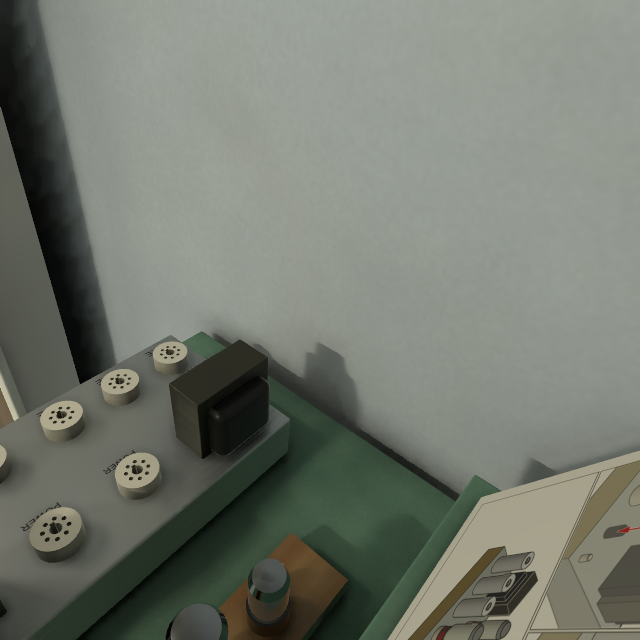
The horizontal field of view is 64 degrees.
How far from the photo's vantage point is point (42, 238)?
0.92 m

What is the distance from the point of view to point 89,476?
42.3cm

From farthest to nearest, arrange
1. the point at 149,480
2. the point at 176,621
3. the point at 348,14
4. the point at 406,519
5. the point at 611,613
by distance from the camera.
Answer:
the point at 406,519 → the point at 149,480 → the point at 348,14 → the point at 176,621 → the point at 611,613

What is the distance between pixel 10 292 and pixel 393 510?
64.5 centimetres

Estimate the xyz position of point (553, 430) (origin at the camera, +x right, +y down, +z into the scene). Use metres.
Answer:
(0.185, 0.088, 0.409)

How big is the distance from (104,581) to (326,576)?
165 millimetres

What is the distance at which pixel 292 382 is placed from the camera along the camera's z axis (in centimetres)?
61.5

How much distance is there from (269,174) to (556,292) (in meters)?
0.28

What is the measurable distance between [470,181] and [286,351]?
0.30m

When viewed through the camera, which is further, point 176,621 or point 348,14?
point 348,14

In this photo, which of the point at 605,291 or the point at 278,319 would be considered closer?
the point at 605,291

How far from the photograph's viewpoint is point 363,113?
1.291ft

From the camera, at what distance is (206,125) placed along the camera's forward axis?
1.683 ft

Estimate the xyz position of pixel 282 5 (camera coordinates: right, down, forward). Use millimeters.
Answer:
(-29, -243, 398)

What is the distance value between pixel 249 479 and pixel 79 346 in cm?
71.9

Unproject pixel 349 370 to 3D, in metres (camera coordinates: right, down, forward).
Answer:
(0.031, 0.053, 0.538)

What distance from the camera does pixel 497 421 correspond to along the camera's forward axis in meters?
0.44

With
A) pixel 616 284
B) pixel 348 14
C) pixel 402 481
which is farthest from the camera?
pixel 402 481

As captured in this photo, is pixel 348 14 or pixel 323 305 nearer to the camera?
pixel 348 14

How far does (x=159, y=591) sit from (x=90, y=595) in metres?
0.06

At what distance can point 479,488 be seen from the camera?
0.35 meters

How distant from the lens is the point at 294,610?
387 millimetres

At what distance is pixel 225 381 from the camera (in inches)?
16.78
